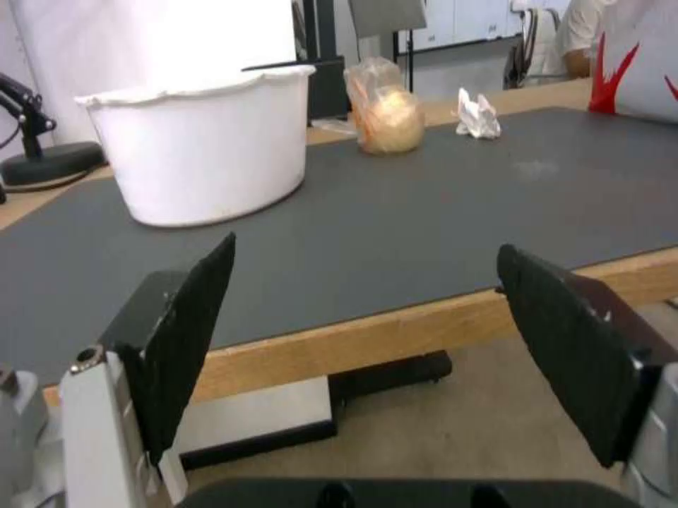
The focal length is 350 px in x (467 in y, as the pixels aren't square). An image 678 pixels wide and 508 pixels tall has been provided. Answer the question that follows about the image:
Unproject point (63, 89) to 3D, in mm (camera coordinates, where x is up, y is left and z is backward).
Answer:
(275, 605, -749)

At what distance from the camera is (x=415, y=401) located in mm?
1207

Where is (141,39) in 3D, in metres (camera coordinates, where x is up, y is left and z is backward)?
(0.353, 0.426, -0.737)

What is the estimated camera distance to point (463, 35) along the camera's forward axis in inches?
118.91

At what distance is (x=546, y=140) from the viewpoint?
42.8 centimetres

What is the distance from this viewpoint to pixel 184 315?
0.302ft

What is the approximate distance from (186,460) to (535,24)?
2.717 metres

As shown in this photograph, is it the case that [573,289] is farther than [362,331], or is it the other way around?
[362,331]

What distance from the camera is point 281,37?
765 millimetres

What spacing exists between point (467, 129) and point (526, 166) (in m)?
0.151

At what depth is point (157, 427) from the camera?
0.081 m

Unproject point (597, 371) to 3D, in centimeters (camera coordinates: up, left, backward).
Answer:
(-2.1, -6.1, -8.0)

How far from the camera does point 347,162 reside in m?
0.441

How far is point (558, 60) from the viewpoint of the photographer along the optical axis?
2.181 m

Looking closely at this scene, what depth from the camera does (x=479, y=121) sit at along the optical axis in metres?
0.456

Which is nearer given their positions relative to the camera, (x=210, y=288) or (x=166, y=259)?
(x=210, y=288)

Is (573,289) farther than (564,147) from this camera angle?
No

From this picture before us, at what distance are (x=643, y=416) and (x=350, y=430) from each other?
1.148 m

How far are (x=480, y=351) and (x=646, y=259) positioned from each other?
1.250 metres

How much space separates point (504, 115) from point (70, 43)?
34.67 inches

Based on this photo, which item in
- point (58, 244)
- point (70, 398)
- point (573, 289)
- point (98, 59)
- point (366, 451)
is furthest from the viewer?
point (366, 451)

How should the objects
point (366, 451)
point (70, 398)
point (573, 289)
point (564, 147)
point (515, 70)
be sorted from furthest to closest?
point (515, 70), point (366, 451), point (564, 147), point (573, 289), point (70, 398)

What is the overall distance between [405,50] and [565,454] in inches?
93.64
